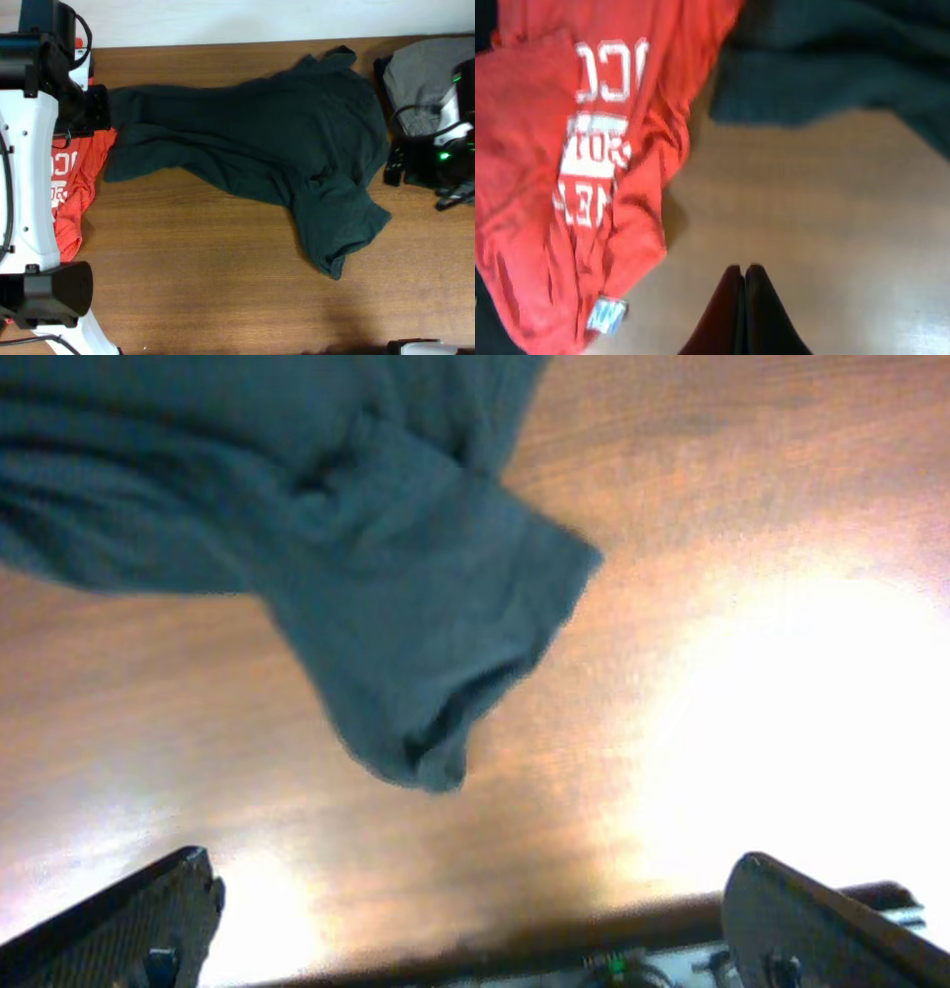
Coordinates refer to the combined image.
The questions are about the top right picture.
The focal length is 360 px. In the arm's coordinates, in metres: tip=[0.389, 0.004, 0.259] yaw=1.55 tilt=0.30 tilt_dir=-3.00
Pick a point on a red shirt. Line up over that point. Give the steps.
Red shirt: pixel (582, 131)
Going straight down, the gripper lands at: (762, 145)
Gap right in the picture ≈ -0.168 m
Gap up in the picture ≈ 0.015 m
Picture right, in the arm's axes = (cos(yaw), sin(yaw)) = (cos(1.55), sin(1.55)) = (0.021, 1.000)
Picture up, in the arm's axes = (-sin(yaw), cos(yaw)) = (-1.000, 0.021)
Move = gap right * picture right + gap up * picture up = -0.168 * (0.021, 1.000) + 0.015 * (-1.000, 0.021) = (-0.019, -0.168) m
Target = tip + move = (0.389, 0.004) + (-0.019, -0.168) = (0.370, -0.164) m
Distance to move = sqrt((-0.019)^2 + (-0.168)^2) = 0.169 m
Lined up before moving (within 0.02 m)? 0.169 >= 0.02, so no
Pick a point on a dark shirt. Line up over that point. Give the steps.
Dark shirt: pixel (927, 66)
Going straight down, the gripper lands at: (762, 145)
Gap right in the picture ≈ 0.153 m
Gap up in the picture ≈ 0.077 m
Picture right, in the arm's axes = (cos(yaw), sin(yaw)) = (cos(1.55), sin(1.55)) = (0.021, 1.000)
Picture up, in the arm's axes = (-sin(yaw), cos(yaw)) = (-1.000, 0.021)
Move = gap right * picture right + gap up * picture up = 0.153 * (0.021, 1.000) + 0.077 * (-1.000, 0.021) = (-0.074, 0.155) m
Target = tip + move = (0.389, 0.004) + (-0.074, 0.155) = (0.315, 0.159) m
Distance to move = sqrt((-0.074)^2 + 0.155^2) = 0.172 m
Lined up before moving (within 0.02 m)? 0.172 >= 0.02, so no
